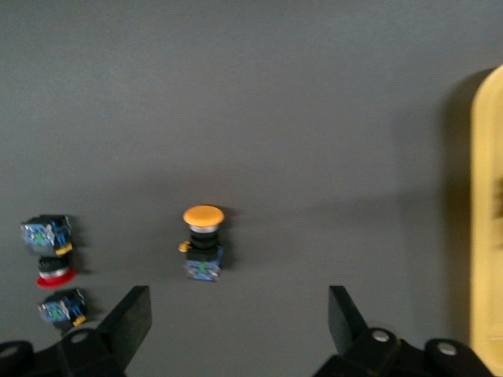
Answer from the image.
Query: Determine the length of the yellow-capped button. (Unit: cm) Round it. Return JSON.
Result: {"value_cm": 4}
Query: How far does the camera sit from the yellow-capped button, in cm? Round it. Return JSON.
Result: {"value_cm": 31}
